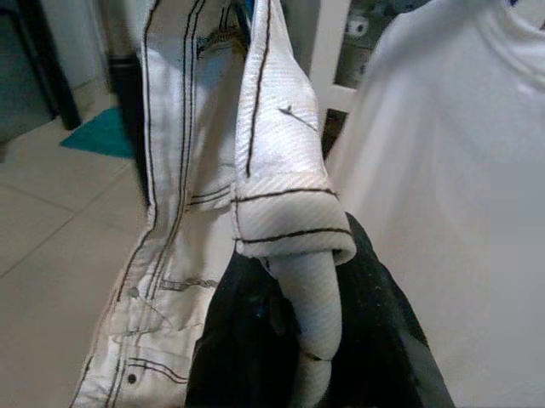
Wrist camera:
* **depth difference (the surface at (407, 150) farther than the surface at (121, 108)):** 73 mm.
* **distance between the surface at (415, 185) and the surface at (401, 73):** 94 mm.
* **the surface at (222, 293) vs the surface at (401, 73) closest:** The surface at (222, 293).
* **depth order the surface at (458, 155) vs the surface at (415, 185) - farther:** The surface at (415, 185).
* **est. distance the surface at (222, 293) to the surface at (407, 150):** 273 mm.
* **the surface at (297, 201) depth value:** 56 mm.
